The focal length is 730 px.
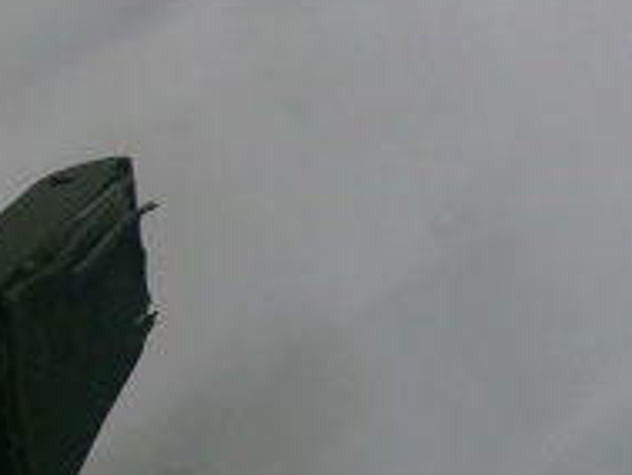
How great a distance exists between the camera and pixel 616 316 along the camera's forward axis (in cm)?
15.4

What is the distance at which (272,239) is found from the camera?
0.512ft

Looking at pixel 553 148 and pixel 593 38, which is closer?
pixel 553 148

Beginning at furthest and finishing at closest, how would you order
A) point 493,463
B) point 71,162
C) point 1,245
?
point 71,162 → point 493,463 → point 1,245

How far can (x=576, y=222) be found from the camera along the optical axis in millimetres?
166

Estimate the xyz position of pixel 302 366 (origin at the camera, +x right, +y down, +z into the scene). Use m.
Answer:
(-0.002, 0.025, 0.143)

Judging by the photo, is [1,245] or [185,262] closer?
[1,245]

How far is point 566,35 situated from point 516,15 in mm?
15

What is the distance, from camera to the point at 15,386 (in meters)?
0.07

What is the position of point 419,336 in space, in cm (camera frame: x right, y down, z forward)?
(2.1, 2.0, 14.8)

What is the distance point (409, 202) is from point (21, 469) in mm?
108

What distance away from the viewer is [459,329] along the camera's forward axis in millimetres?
150

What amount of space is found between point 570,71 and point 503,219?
0.179ft

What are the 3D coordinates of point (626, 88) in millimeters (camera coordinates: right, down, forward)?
(84, -40, 190)

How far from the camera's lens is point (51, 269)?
0.08 metres

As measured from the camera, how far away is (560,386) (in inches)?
5.72

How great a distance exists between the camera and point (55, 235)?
0.268 ft

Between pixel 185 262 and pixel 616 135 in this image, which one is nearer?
pixel 185 262

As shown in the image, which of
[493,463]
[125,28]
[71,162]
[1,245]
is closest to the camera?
[1,245]

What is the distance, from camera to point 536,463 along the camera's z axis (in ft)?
0.45

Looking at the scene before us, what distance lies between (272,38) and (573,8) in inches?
3.49

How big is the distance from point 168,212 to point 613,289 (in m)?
0.10
